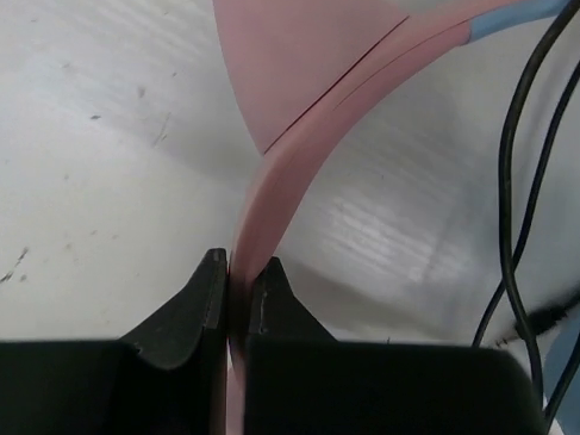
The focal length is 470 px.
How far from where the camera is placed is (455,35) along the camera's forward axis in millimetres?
102

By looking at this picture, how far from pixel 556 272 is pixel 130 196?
6.76 inches

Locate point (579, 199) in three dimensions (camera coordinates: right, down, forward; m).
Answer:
(0.107, -0.007, 0.177)

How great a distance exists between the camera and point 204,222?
179mm

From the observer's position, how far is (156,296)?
197mm

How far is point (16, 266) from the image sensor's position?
0.188 meters

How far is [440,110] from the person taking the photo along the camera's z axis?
15.9 cm

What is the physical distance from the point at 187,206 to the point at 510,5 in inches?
4.75

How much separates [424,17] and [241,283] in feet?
0.256

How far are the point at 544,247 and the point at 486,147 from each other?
0.173ft

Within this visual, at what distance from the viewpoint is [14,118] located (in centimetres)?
15.6

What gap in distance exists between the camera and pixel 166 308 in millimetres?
95

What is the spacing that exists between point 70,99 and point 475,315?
7.15 inches

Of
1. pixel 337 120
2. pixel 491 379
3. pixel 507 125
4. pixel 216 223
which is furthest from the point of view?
pixel 216 223

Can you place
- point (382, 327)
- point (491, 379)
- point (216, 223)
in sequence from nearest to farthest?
point (491, 379)
point (216, 223)
point (382, 327)

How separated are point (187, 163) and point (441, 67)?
0.091 m

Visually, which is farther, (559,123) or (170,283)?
(170,283)

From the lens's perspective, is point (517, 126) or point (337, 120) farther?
point (517, 126)

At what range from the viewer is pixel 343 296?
0.199m

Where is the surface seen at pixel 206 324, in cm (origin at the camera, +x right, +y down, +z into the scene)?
(-1.6, 2.0, 8.7)

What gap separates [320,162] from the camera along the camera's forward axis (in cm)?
11.3

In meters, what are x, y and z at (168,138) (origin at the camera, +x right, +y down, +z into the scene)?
(-0.043, -0.027, 0.161)

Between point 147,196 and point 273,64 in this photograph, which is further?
point 147,196
